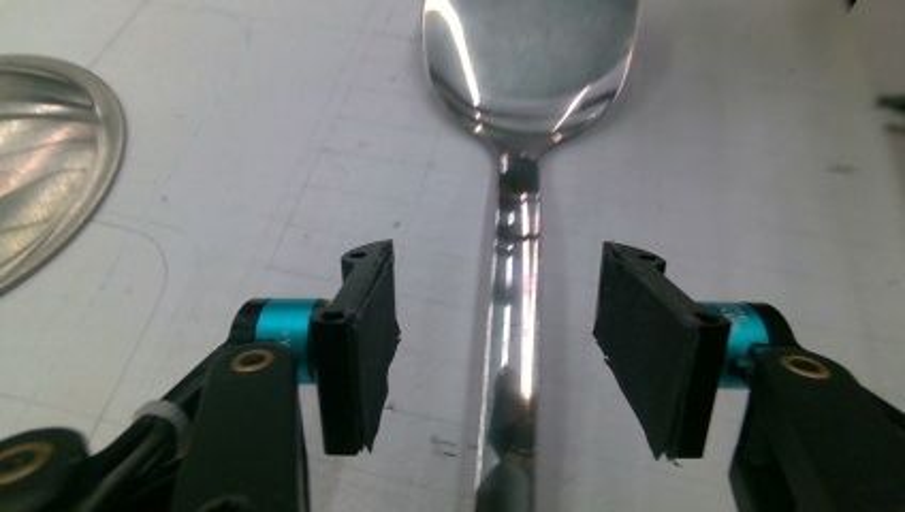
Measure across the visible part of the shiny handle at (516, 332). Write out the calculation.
True span ≈ 1.7 cm
Edge pixels: (487, 331), (536, 334)
Span in pixels = √((536 - 487)² + (334 - 331)²) = 49 px
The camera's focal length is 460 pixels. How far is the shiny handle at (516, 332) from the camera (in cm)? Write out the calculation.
Distance = focal length · true span / span in pixels = 460 · 1.7 / 49 = 16.0 cm
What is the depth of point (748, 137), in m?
0.201
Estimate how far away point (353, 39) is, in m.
0.236
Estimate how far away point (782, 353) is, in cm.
7.0
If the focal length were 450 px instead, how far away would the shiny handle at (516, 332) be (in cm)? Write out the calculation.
Distance = focal length · true span / span in pixels = 450 · 1.7 / 49 = 15.6 cm
